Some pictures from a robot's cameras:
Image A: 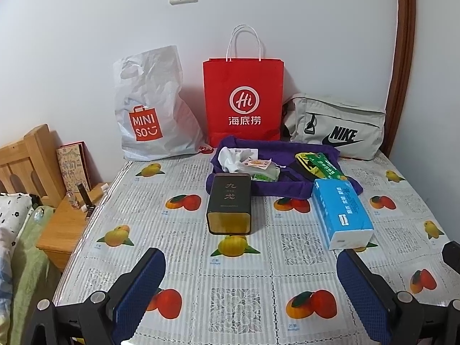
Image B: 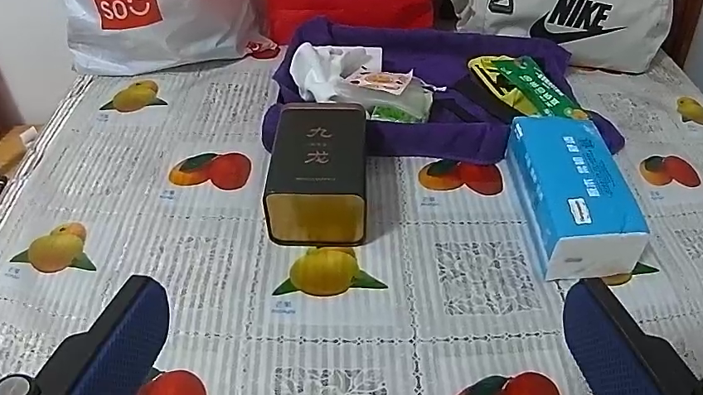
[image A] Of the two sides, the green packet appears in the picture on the right.
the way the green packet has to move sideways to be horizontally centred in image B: left.
